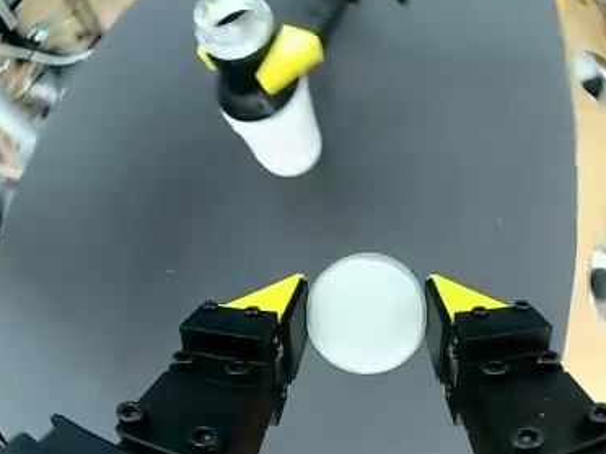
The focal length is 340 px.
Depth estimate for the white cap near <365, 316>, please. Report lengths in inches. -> Close to 3.7 inches.
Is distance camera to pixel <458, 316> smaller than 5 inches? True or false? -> True
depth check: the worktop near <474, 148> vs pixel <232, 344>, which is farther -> The worktop near <474, 148> lies farther out.
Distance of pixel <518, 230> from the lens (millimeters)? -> Its depth is about 290 millimeters.
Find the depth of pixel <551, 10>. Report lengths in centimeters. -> Pixel <551, 10> sits about 35.1 centimeters away.
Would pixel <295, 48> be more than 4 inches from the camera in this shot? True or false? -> True
